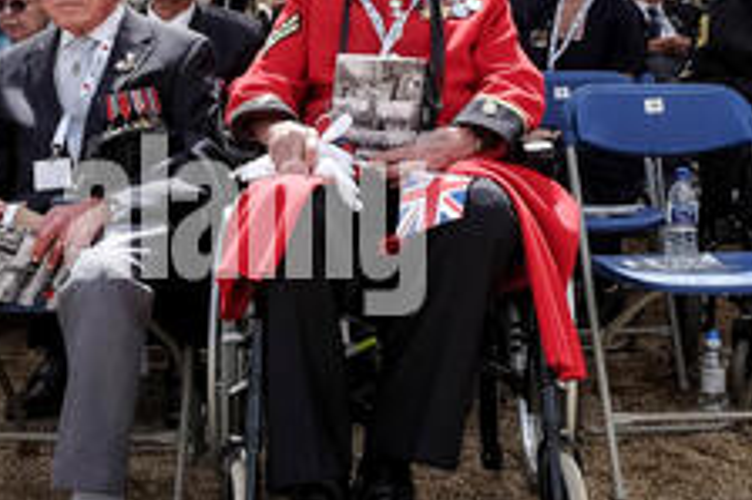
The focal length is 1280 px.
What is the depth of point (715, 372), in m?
4.457
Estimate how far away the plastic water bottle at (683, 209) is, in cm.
449.2
